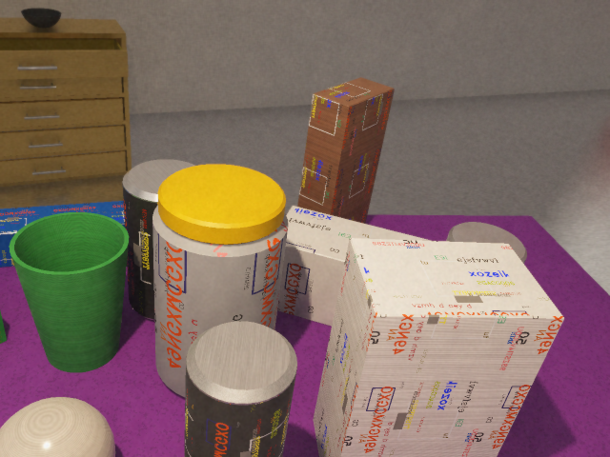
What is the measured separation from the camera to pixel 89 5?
2.591 meters

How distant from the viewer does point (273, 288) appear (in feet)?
1.221

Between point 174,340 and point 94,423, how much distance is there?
0.077 m

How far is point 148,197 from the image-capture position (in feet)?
1.328

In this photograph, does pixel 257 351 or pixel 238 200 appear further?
pixel 238 200

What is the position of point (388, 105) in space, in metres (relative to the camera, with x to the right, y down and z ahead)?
(0.081, -0.121, 0.550)

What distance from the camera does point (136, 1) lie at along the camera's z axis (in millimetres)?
2672

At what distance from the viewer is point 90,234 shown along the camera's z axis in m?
0.419

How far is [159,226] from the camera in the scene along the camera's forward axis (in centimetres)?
34.7

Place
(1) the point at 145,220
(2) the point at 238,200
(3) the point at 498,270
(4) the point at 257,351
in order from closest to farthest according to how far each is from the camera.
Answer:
(4) the point at 257,351 → (3) the point at 498,270 → (2) the point at 238,200 → (1) the point at 145,220

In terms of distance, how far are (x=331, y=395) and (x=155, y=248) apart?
0.471 ft

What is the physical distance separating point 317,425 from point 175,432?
0.317 feet

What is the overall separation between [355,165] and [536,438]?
280mm

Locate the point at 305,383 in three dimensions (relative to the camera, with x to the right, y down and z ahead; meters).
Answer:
(0.000, 0.119, 0.433)

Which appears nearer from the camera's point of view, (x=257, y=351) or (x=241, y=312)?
(x=257, y=351)

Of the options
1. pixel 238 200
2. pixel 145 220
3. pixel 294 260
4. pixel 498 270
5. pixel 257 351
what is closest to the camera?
pixel 257 351

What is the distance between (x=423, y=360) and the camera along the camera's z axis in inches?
11.29

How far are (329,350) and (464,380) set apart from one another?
0.304 feet

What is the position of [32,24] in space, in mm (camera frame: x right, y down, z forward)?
(-968, -727, 2002)

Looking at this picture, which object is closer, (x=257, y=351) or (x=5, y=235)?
(x=257, y=351)

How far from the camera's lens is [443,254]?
317 millimetres

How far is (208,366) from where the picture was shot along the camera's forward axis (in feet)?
0.848

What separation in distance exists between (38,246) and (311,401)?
0.746 feet
